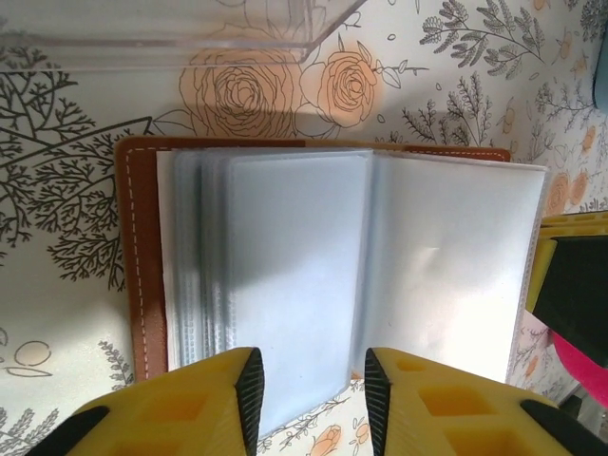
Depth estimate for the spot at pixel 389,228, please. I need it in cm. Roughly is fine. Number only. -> 13
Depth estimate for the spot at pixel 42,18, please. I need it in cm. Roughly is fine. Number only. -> 8
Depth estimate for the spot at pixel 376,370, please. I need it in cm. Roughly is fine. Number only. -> 8
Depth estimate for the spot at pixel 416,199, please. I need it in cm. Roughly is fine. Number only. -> 12
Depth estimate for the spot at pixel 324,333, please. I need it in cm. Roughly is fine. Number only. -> 13
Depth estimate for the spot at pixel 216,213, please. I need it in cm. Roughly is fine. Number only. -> 10
